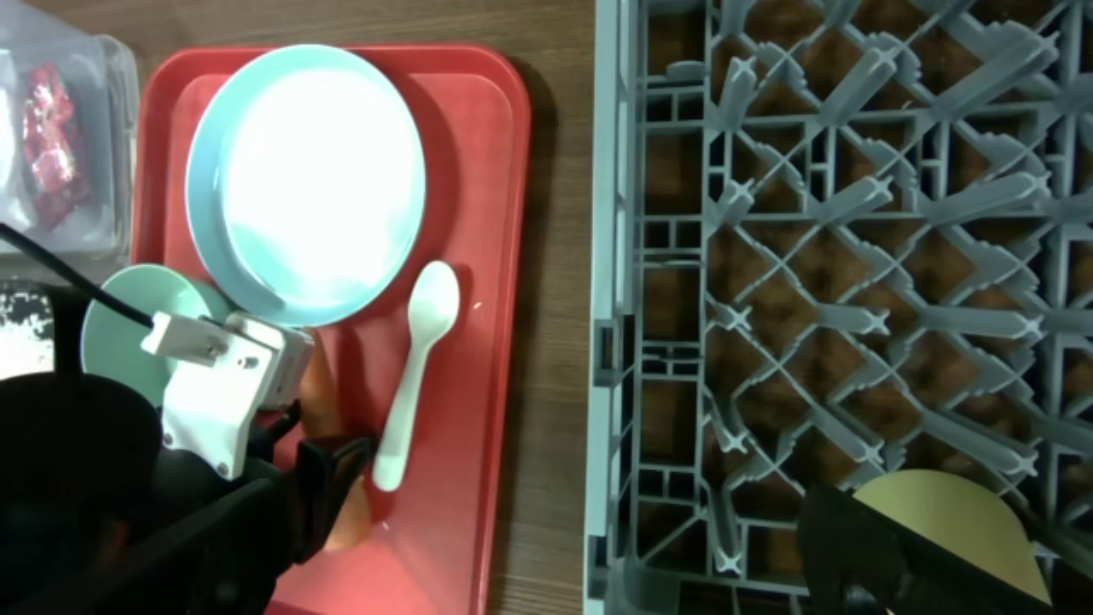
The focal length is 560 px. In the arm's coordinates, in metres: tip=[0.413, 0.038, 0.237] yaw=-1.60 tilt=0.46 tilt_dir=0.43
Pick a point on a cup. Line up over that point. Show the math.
Cup: pixel (149, 287)
Where the gripper would land: (615, 382)
Error right in the picture: about -0.334 m
Error up in the picture: about 0.040 m
Picture right, in the arm's axes = (cos(yaw), sin(yaw)) = (cos(-1.60), sin(-1.60)) = (-0.029, -1.000)
Picture up, in the arm's axes = (-sin(yaw), cos(yaw)) = (1.000, -0.029)
Move = error right * picture right + error up * picture up = -0.334 * (-0.029, -1.000) + 0.040 * (1.000, -0.029) = (0.050, 0.333) m
Goal = tip + move = (0.413, 0.038) + (0.050, 0.333) = (0.463, 0.371) m
Distance to move = sqrt(0.050^2 + 0.333^2) = 0.337 m
Lined up to begin with (within 0.02 m)? 0.337 >= 0.02, so no
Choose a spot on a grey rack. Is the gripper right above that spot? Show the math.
Grey rack: pixel (772, 351)
Where the gripper would land: (615, 382)
Error right in the picture: about 0.081 m
Error up in the picture: about 0.007 m
Picture right, in the arm's axes = (cos(yaw), sin(yaw)) = (cos(-1.60), sin(-1.60)) = (-0.029, -1.000)
Picture up, in the arm's axes = (-sin(yaw), cos(yaw)) = (1.000, -0.029)
Move = error right * picture right + error up * picture up = 0.081 * (-0.029, -1.000) + 0.007 * (1.000, -0.029) = (0.005, -0.081) m
Goal = tip + move = (0.413, 0.038) + (0.005, -0.081) = (0.418, -0.043) m
Distance to move = sqrt(0.005^2 + (-0.081)^2) = 0.081 m
Lined up (within 0.02 m)? 0.081 >= 0.02, so no
